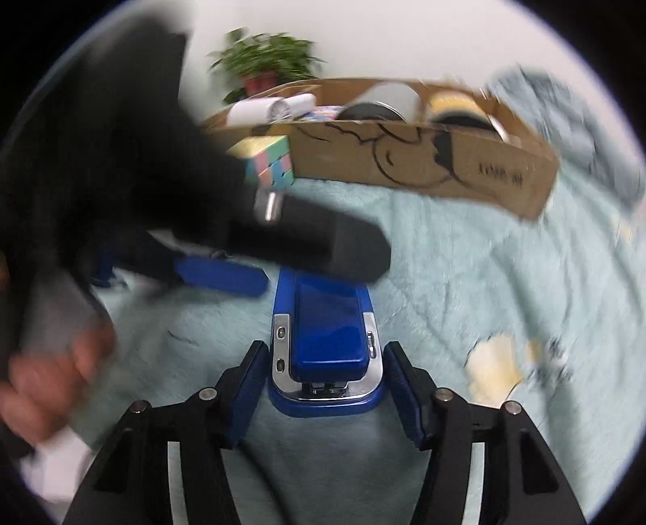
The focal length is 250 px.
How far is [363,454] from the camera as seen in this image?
0.099 metres

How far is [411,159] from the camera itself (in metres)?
0.188

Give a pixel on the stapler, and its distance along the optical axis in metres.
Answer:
[326,322], 0.107 metres

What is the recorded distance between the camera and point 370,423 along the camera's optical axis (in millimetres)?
107

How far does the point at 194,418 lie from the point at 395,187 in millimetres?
229

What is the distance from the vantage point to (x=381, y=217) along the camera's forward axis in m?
0.199

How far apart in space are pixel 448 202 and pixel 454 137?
0.202 ft

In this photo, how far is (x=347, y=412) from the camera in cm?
10.7

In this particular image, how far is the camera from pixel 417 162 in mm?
188

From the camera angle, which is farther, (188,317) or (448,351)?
(188,317)

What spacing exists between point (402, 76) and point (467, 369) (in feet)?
3.693

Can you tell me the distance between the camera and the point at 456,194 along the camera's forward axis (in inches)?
7.64

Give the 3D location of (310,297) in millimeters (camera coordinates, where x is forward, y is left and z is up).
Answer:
(119, 7, -8)

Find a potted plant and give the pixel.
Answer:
[267, 61]

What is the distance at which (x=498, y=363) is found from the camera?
0.378 feet

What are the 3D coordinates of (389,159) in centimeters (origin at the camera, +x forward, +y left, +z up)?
(19.7, -5.6, 10.5)

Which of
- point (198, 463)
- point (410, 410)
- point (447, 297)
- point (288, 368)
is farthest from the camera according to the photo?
point (447, 297)

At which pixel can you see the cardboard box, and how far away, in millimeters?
[404, 157], 190 millimeters

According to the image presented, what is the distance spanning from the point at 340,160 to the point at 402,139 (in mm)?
64

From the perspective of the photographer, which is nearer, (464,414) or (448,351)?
(464,414)
